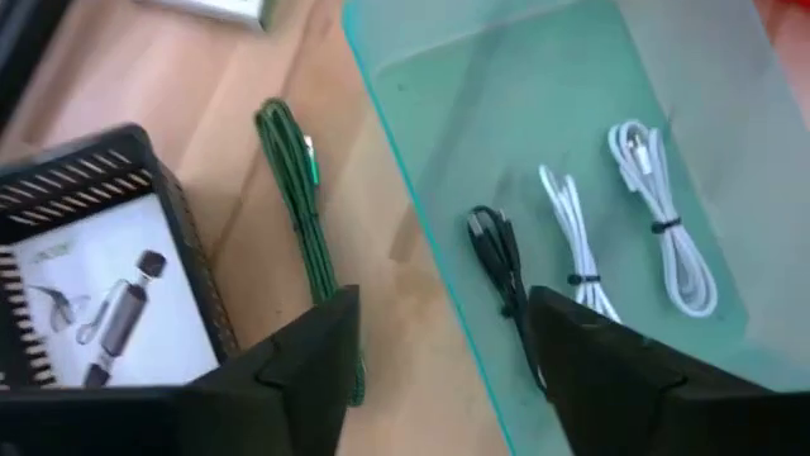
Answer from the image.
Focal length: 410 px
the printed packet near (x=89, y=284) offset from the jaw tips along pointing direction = 90 mm.
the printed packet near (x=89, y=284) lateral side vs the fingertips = Left.
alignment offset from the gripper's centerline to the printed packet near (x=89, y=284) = Left 176 mm, down 42 mm.
